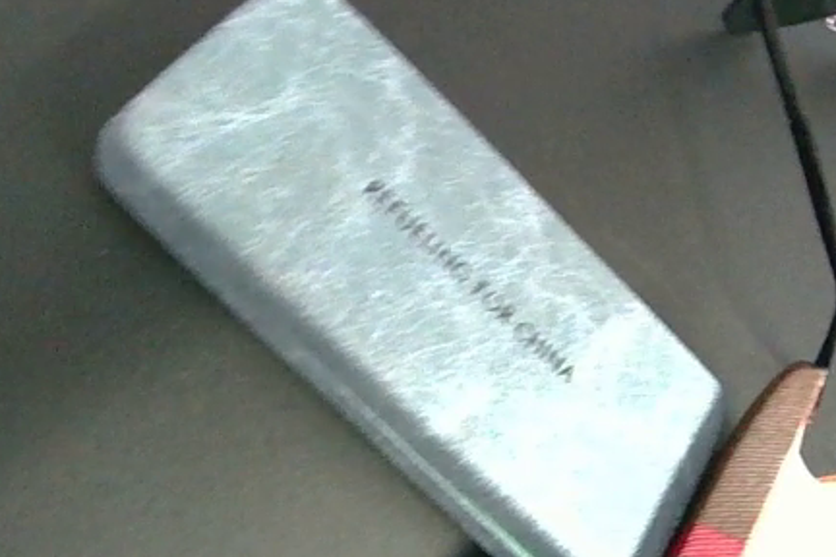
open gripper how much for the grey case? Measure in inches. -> approx. 2.8 inches
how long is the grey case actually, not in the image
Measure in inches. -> approx. 6.2 inches
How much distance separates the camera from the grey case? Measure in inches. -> approx. 7.1 inches
